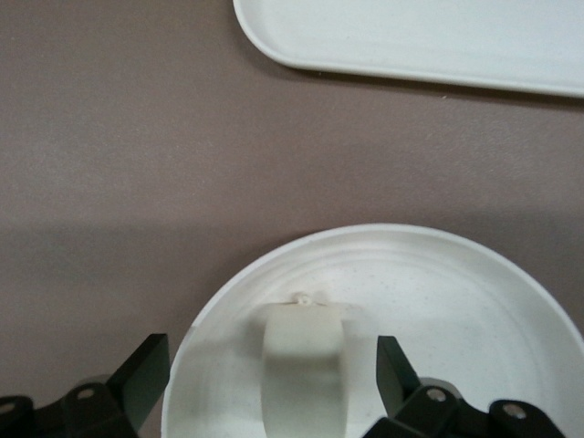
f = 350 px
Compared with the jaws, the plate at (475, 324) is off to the right.
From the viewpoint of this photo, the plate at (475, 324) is 17.1cm away.
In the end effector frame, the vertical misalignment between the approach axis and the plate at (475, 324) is 1.2cm up.
